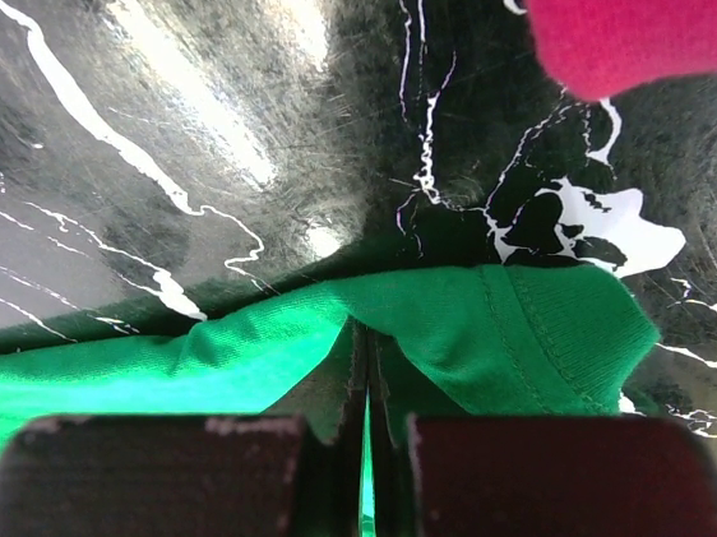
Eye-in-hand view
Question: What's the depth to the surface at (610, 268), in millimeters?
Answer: 119 millimeters

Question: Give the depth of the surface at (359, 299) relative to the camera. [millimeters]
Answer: 128 millimeters

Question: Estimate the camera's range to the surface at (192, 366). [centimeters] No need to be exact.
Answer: 16 centimeters

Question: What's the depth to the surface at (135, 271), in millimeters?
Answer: 149 millimeters

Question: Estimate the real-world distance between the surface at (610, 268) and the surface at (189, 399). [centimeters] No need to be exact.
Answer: 15 centimeters

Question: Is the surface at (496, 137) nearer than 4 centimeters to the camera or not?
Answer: no

